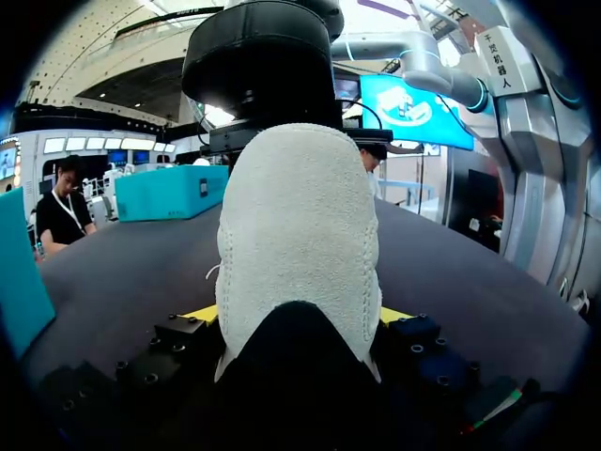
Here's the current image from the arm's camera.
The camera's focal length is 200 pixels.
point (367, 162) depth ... 1.400 m
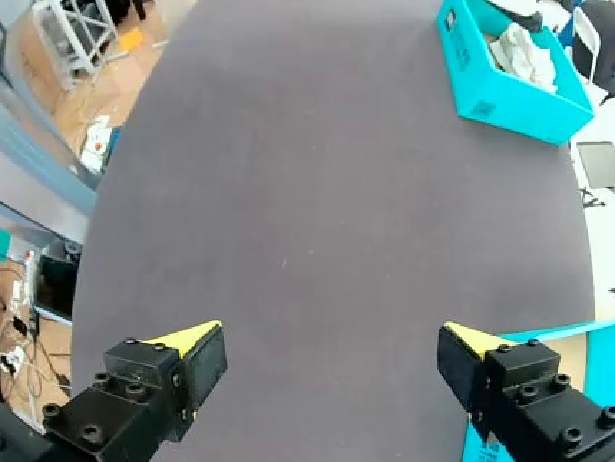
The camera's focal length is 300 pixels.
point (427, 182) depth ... 0.461 m
